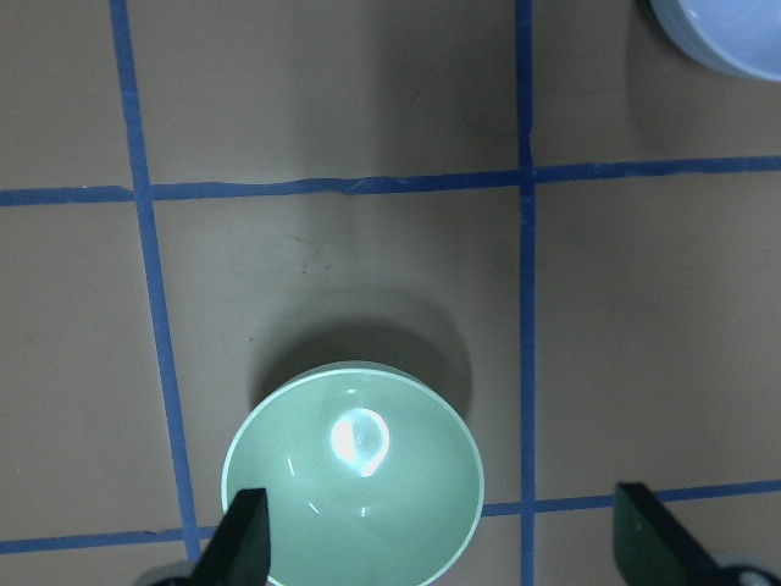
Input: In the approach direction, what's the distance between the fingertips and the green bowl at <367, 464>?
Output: Around 21.9 cm.
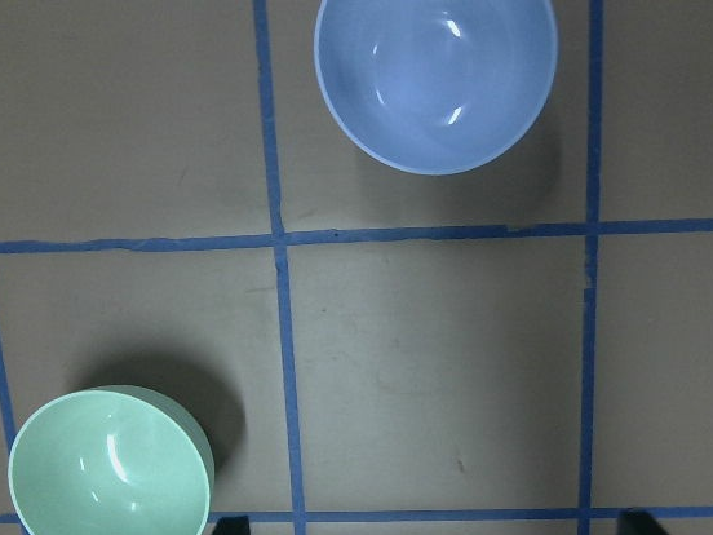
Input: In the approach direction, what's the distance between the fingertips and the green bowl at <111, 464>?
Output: Around 32.8 cm.
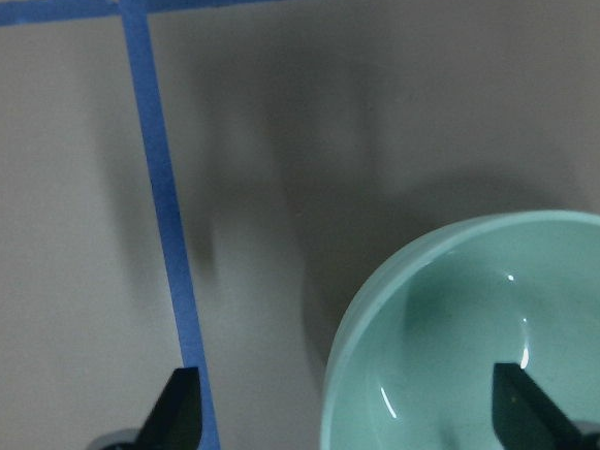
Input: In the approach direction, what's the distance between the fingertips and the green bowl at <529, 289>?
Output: Around 5.7 cm.
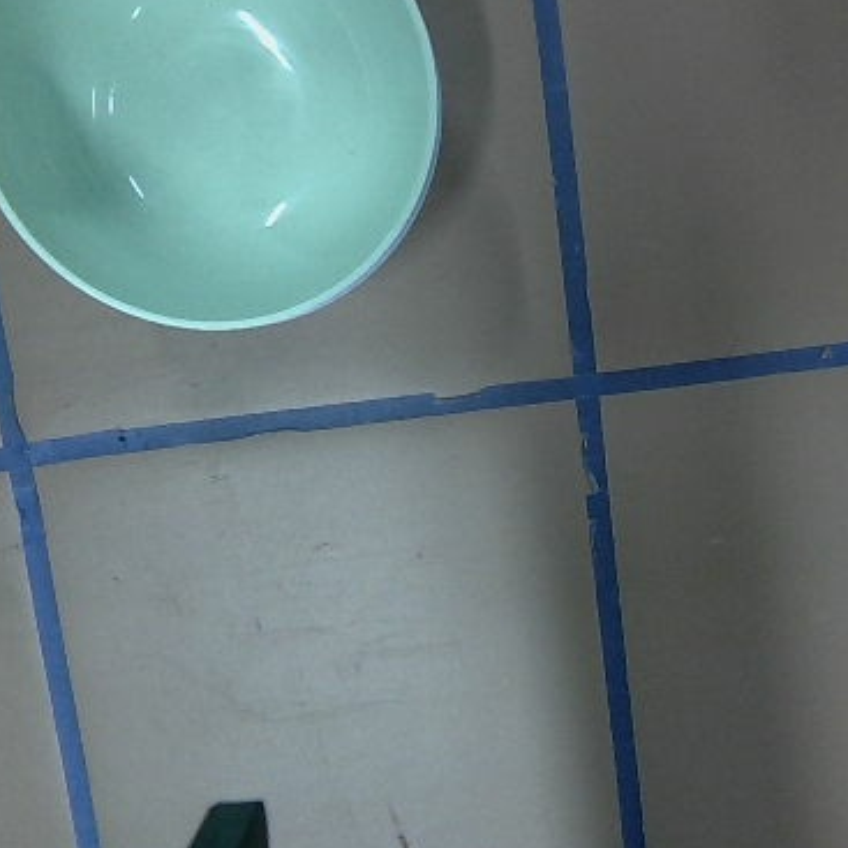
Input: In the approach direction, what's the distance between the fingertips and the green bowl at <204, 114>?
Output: Around 27.8 cm.
